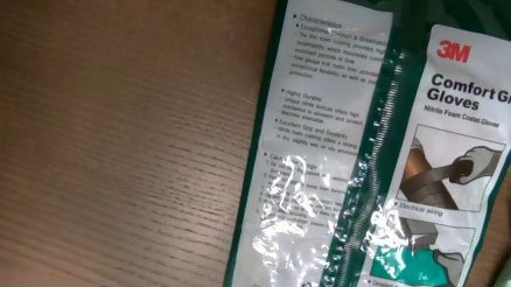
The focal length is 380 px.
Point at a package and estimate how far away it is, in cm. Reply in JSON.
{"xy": [415, 47], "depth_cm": 17.8}
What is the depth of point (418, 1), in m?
0.17
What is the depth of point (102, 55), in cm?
20.0
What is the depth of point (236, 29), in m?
0.19
